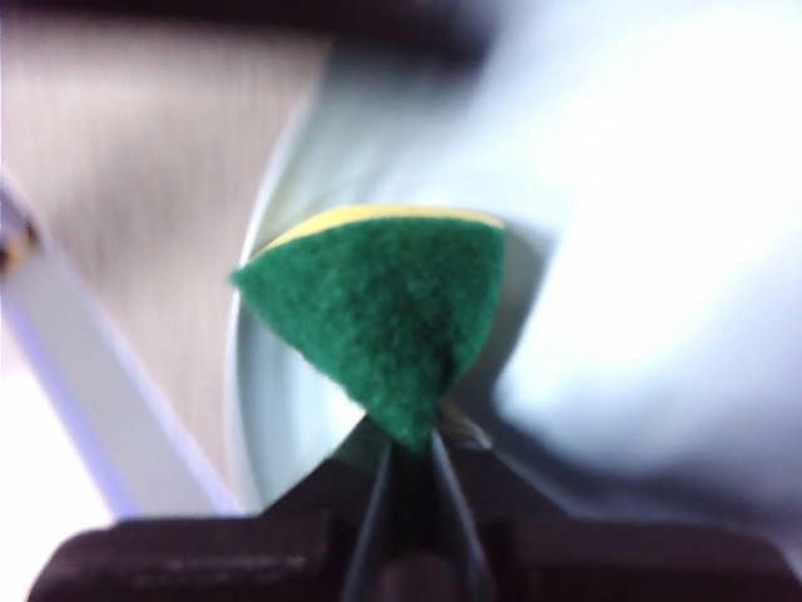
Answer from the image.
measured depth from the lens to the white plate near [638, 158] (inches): 4.6
